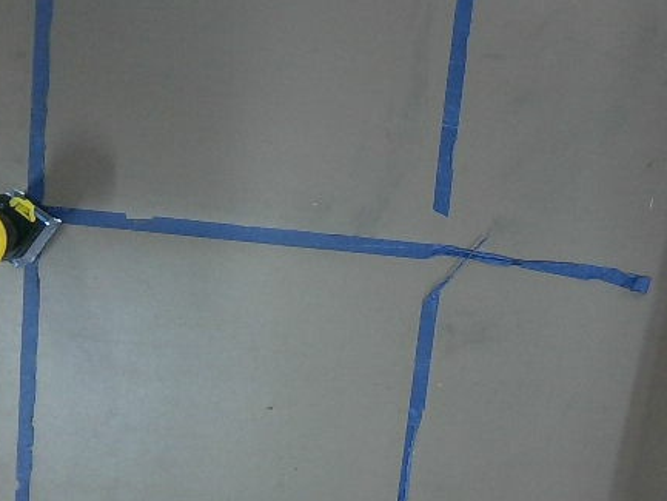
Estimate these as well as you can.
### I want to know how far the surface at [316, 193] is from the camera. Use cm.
43.4cm

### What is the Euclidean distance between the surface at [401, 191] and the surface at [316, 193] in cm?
5.1cm

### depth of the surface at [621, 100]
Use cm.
42.1cm

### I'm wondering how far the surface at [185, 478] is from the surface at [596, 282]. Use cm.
28.8cm

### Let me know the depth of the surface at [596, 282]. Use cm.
43.6cm

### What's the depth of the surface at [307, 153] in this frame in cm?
43.1cm

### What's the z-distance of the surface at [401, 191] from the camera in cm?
43.2cm

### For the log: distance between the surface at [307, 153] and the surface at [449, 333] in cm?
14.1cm

